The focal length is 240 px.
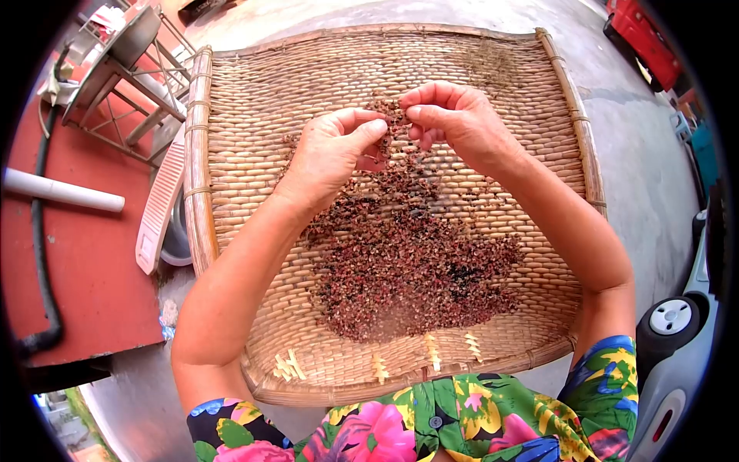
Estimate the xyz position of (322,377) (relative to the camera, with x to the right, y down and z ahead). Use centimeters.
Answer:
(-6.3, 21.0, 31.7)

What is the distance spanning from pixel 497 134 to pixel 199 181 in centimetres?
32.4

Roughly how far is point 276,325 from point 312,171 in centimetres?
24.5

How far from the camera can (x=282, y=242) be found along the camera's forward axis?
0.642 ft

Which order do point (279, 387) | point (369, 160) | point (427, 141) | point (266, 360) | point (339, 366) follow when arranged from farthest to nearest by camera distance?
point (339, 366), point (266, 360), point (279, 387), point (369, 160), point (427, 141)

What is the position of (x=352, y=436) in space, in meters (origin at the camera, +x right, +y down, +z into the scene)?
(-0.012, 0.205, 0.186)

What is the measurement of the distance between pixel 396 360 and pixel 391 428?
126 millimetres

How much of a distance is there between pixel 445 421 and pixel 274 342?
257 mm

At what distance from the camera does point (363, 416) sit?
8.63 inches

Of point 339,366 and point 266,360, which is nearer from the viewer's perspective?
point 266,360

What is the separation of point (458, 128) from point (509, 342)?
0.334 metres

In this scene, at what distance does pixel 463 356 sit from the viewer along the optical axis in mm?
290

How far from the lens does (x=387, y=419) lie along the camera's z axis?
0.645 feet

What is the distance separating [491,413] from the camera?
174 mm

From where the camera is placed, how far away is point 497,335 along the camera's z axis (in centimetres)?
32.6

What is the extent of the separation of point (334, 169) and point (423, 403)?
25.6 centimetres

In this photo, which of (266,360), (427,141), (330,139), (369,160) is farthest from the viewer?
(266,360)

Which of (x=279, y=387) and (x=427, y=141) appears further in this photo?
(x=279, y=387)

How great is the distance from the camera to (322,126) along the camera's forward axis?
0.185m

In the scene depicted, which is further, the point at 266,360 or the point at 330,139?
the point at 266,360

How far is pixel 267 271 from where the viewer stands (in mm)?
199

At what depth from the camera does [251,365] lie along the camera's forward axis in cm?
25.1

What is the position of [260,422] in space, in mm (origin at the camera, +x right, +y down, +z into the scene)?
(-101, 179, 166)
